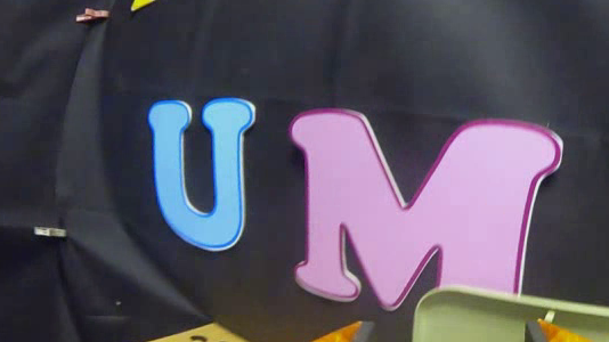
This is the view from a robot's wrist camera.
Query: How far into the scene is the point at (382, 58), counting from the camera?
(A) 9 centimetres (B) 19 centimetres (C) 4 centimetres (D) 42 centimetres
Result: (D)
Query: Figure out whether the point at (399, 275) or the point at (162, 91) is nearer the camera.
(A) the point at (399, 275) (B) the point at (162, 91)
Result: (A)
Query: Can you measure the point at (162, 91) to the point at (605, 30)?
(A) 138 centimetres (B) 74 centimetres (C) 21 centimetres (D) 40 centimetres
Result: (B)
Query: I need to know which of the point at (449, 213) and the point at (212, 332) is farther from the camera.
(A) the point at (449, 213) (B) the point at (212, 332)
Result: (B)
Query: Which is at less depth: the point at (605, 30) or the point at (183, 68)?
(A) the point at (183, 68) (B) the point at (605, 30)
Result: (B)
